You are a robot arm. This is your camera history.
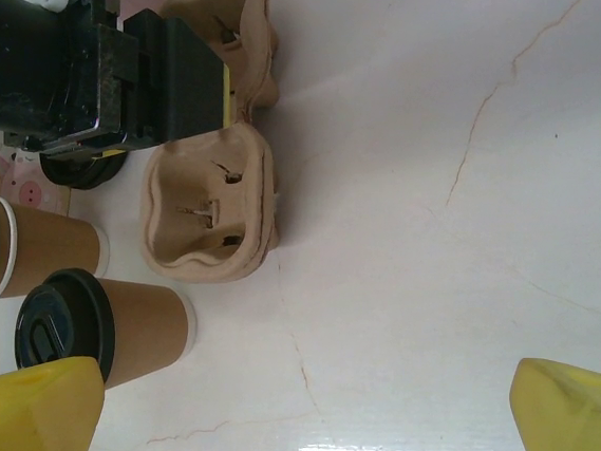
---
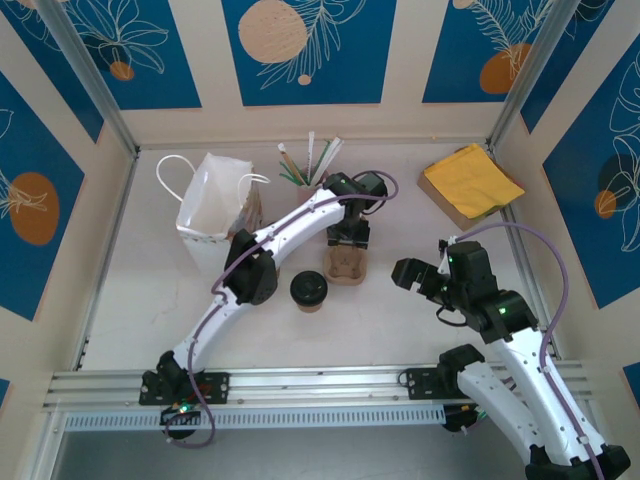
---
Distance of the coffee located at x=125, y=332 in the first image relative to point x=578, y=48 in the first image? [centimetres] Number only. 30.8
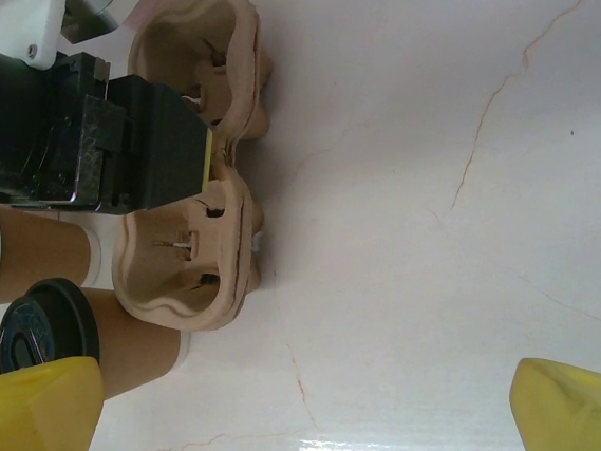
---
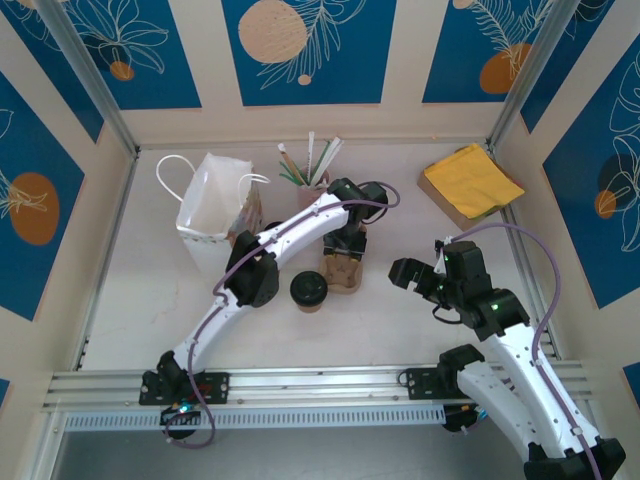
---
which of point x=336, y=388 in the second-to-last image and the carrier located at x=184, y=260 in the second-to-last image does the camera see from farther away carrier located at x=184, y=260 in the second-to-last image
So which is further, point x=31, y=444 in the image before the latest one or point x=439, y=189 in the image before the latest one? point x=439, y=189 in the image before the latest one
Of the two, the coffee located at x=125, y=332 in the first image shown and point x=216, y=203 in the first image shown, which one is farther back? point x=216, y=203 in the first image shown
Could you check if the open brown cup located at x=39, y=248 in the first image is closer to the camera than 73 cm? Yep.
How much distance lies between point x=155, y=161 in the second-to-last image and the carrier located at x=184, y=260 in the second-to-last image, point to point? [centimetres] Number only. 12.7
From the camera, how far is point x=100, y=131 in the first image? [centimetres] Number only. 16.5
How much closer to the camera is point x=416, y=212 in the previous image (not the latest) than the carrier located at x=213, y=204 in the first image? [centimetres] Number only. 7.9
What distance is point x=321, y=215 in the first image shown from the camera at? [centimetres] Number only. 28.2
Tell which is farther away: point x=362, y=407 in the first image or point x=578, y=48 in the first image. point x=362, y=407 in the first image
